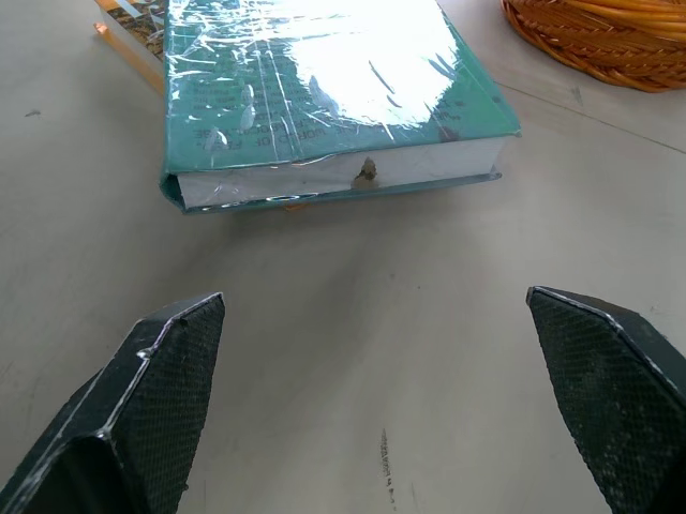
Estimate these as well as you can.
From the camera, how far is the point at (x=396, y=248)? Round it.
21 cm
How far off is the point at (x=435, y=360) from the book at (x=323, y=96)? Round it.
13 cm
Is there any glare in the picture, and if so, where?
Yes, on the shiny green cover
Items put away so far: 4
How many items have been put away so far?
4 items
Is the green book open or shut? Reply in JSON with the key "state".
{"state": "shut"}
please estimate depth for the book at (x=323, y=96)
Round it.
19 cm
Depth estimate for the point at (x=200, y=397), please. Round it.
8 cm
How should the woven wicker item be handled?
Grip it gently by its rim so the woven strands don't bend or snap.
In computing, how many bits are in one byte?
Eight bits
